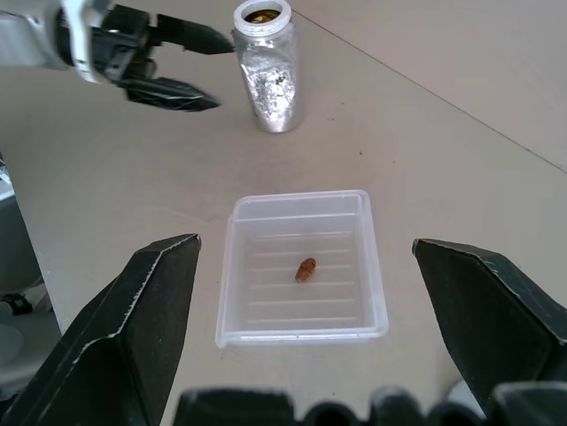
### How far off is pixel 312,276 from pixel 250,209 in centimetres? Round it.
~8 cm.

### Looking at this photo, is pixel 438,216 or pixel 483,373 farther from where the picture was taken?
Pixel 438,216.

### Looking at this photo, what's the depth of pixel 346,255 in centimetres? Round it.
~28 cm.

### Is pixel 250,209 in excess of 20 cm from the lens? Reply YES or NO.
YES.

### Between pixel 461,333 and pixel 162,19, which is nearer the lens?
Pixel 461,333.

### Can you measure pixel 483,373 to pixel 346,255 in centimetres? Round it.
~21 cm.

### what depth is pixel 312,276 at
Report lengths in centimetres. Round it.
~27 cm.

